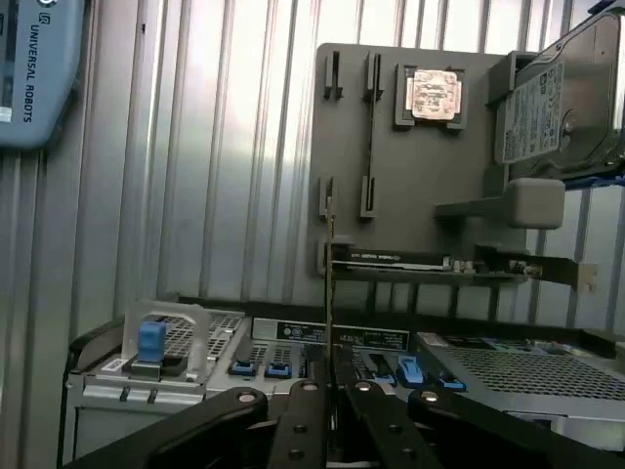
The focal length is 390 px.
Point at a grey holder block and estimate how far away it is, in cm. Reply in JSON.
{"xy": [530, 202], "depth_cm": 22.0}
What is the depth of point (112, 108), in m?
0.351
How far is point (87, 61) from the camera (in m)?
0.349
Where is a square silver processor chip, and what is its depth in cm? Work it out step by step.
Location: (437, 88)
Opposite edges: (435, 119), (437, 70)
Size in pixels = √((437 - 435)² + (119 - 70)²) = 49 px
Actual size ≈ 4.3 cm
Depth = focal length × actual size / size in pixels = 390 × 4.3 / 49 = 34.2 cm
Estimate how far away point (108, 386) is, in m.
0.198
